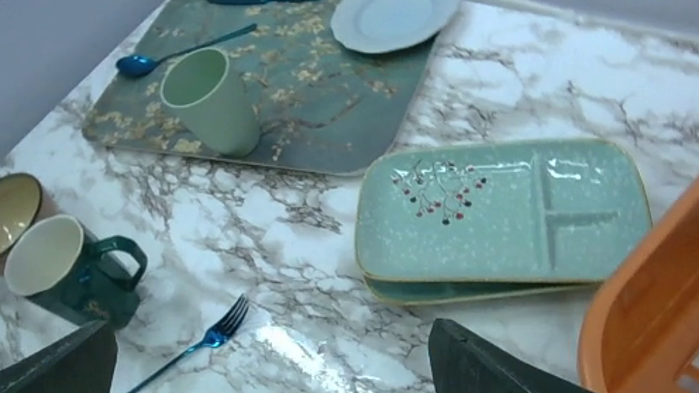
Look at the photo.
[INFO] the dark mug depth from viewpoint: 19.7 in.
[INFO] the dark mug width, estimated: 3.1 in.
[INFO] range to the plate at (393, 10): 25.7 in.
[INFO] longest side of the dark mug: 4.8 in.
